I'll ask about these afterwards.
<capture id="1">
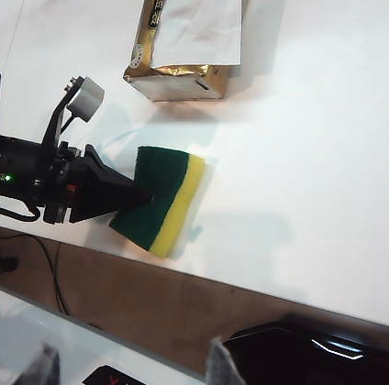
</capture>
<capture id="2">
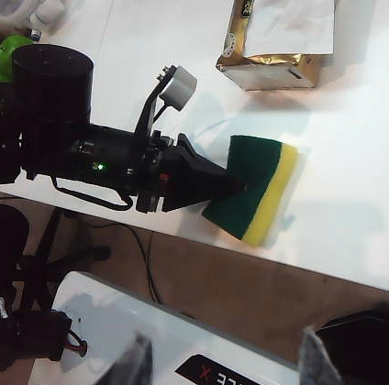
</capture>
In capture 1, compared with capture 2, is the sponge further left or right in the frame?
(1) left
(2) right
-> 1
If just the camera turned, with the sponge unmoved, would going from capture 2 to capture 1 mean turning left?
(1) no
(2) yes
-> 1
